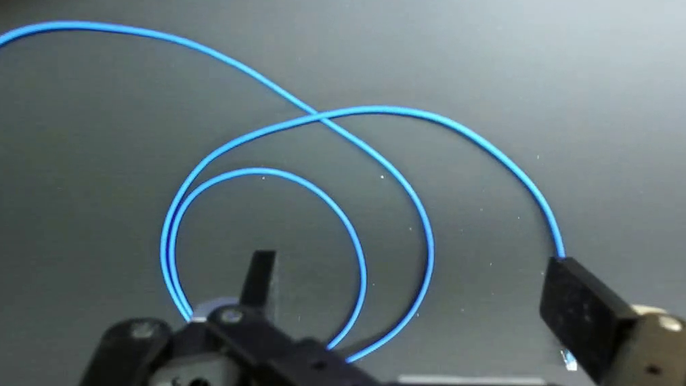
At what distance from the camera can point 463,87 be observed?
18.52 inches

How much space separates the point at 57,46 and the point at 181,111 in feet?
0.481

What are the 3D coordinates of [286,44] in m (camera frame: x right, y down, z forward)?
(-0.054, -0.143, 0.482)

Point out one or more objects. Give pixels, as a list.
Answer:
- cable [385, 109]

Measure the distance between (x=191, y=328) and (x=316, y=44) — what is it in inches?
15.84

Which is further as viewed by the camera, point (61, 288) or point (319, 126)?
point (61, 288)

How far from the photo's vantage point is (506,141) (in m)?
0.475

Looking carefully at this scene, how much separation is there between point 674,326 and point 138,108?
1.663 ft

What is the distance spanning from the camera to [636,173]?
46.8 cm

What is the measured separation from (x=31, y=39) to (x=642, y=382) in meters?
0.601

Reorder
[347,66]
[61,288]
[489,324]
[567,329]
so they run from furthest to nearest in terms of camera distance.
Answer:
[61,288]
[489,324]
[347,66]
[567,329]

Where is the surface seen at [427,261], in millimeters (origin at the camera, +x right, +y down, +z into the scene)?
(86, 70, 507)

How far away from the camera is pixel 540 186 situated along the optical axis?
0.480 meters

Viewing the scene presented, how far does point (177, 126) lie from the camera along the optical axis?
0.513 m

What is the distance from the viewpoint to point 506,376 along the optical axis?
52.6 centimetres

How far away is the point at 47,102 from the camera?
1.725ft

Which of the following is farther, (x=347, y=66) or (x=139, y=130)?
(x=139, y=130)

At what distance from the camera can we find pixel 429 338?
1.727 feet
